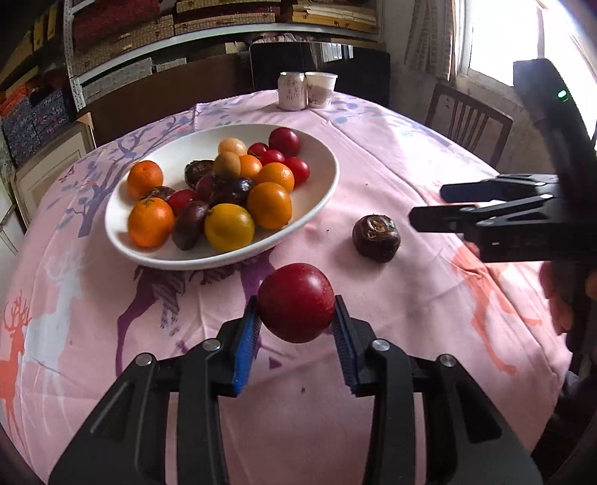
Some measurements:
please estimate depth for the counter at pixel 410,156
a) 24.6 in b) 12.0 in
b
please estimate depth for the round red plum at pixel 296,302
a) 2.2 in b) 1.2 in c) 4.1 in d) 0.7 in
c
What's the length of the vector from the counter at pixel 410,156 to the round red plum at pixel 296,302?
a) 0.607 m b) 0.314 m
b
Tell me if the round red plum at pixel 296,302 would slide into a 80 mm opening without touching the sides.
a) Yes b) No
a
